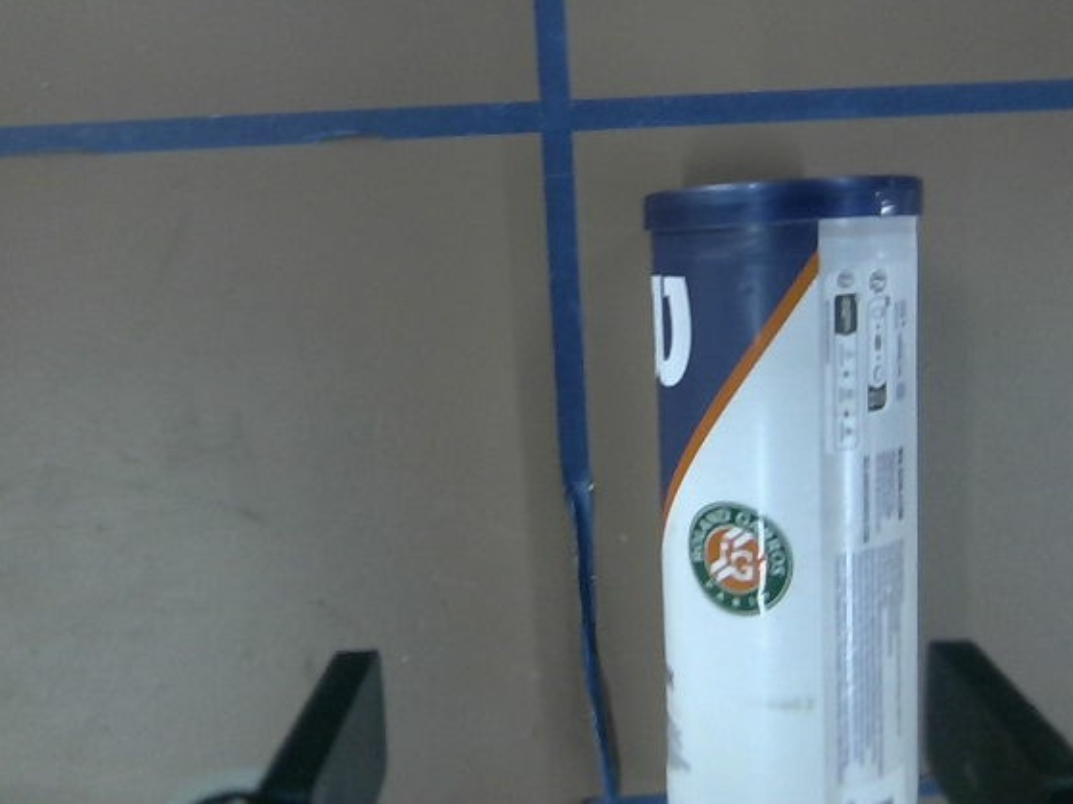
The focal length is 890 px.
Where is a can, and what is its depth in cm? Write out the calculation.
Location: (784, 284)
Edge pixels: (663, 489), (916, 489)
Apparent size = 916 - 663 = 253 px
Actual size ~ 6.8 cm
Distance from the camera = focal length * actual size / apparent size = 890 * 6.8 / 253 = 23.9 cm
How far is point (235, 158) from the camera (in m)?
0.283
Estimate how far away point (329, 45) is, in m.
0.280
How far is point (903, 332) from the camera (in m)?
0.232
